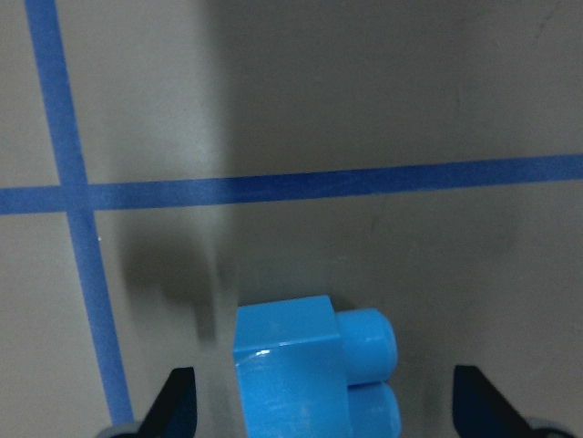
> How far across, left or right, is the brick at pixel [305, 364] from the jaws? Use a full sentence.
The left/right gap between the gripper fingers and the brick at pixel [305, 364] measures 9 millimeters left.
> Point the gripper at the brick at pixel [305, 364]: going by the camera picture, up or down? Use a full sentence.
To be aimed dead at the brick at pixel [305, 364], I should move in my camera view up.
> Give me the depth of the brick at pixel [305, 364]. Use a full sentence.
The photo places the brick at pixel [305, 364] at a depth of 133 millimeters.
